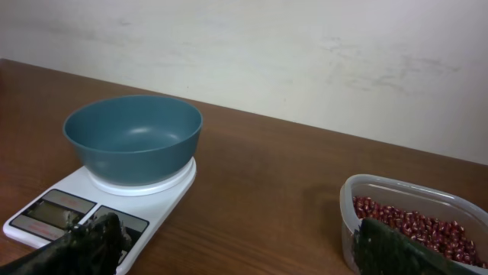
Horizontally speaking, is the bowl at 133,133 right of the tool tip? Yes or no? no
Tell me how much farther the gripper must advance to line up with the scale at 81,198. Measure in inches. It's 6.7 inches.
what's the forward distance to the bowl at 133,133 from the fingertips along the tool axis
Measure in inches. Looks like 11.3 inches.
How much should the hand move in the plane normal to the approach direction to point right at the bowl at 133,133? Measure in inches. The alignment correction needed for the bowl at 133,133 in gripper coordinates is 6.9 inches to the left and 3.4 inches down.
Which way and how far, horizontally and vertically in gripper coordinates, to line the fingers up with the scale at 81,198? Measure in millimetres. It's 198 millimetres to the left and 123 millimetres down.
